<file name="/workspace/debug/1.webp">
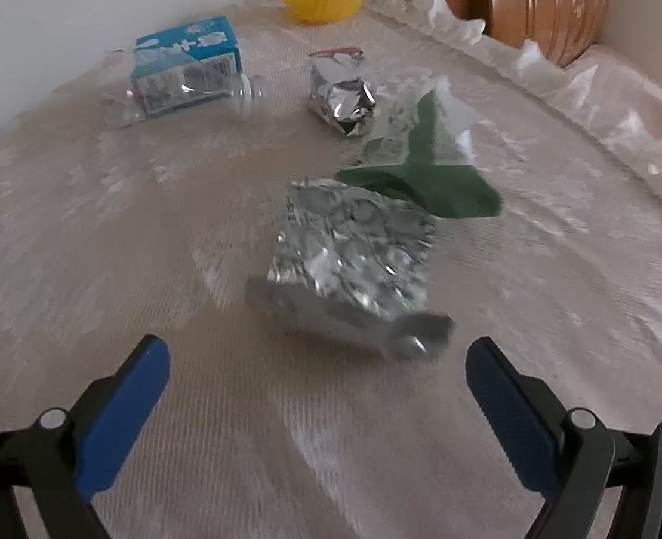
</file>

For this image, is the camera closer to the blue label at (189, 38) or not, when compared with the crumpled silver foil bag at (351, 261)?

Nope.

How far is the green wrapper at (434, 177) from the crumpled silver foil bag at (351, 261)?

54 mm.

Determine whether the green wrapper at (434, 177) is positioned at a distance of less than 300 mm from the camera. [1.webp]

Yep.

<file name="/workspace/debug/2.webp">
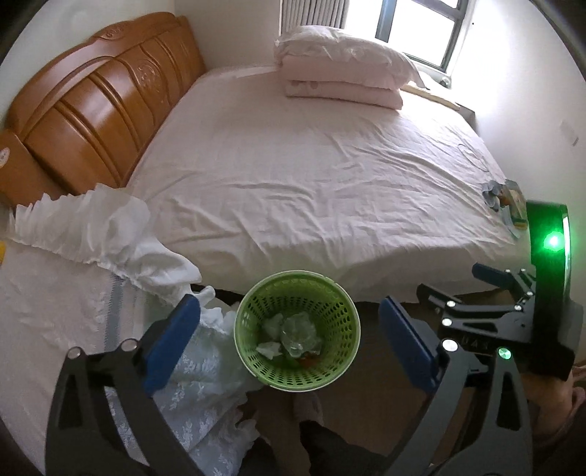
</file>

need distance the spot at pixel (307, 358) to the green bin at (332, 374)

222 mm.

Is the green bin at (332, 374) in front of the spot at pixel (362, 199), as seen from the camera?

Yep.

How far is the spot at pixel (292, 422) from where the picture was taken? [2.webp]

719 mm.

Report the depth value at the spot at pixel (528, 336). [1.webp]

152 mm.

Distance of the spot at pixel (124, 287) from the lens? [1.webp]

163 mm.

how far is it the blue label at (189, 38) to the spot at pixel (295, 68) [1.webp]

86 mm.

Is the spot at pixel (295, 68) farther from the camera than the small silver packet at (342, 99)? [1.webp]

Yep.

